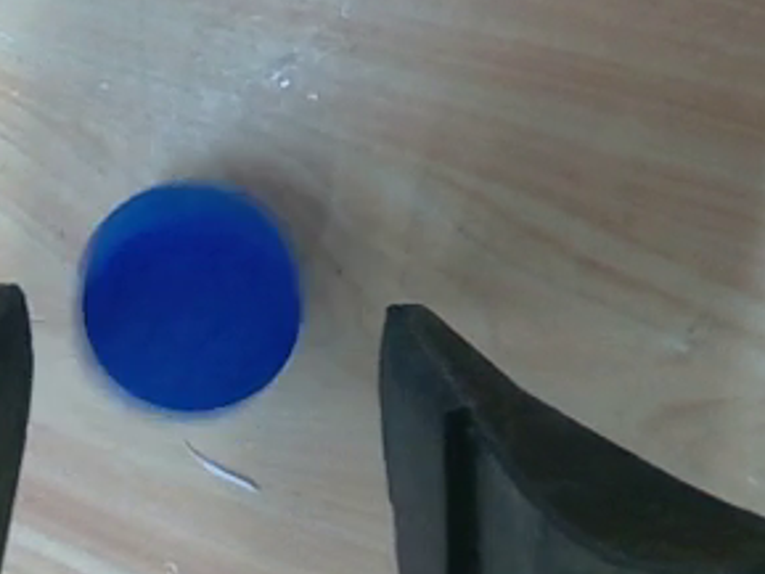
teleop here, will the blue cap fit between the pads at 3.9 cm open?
Yes

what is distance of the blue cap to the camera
About 14.6 cm.

